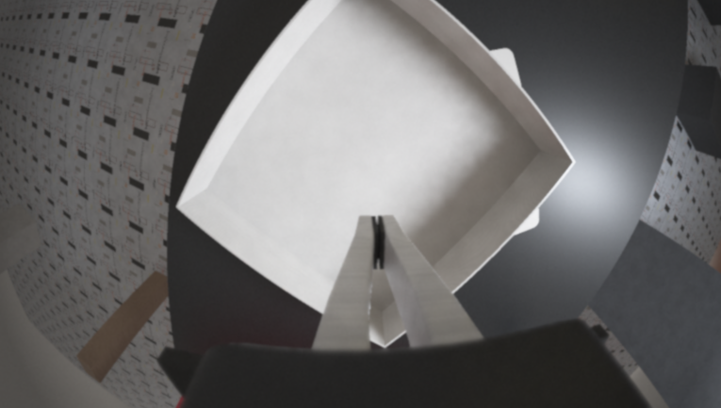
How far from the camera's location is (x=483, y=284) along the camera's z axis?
37.4 cm

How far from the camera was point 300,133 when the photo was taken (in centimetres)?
29.8

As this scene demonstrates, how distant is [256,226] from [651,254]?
175.1cm

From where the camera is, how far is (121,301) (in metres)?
1.385

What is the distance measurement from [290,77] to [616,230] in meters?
0.572

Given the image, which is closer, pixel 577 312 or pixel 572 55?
pixel 572 55

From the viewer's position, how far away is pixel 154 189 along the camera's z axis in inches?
42.77

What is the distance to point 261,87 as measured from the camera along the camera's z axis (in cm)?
25.6

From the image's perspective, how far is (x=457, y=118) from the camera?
29.0 cm

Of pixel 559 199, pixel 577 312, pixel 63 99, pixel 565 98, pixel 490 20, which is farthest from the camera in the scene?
pixel 63 99

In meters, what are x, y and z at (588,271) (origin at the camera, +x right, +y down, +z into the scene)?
(0.413, 0.127, 0.375)

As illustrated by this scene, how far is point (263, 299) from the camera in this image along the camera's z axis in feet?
1.268

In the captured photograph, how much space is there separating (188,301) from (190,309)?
0.018 metres

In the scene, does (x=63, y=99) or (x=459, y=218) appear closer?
(x=459, y=218)

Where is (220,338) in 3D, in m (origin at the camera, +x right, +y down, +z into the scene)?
(-0.259, 0.251, 0.428)

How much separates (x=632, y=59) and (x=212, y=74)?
2.016 ft

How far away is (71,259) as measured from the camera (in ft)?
4.249
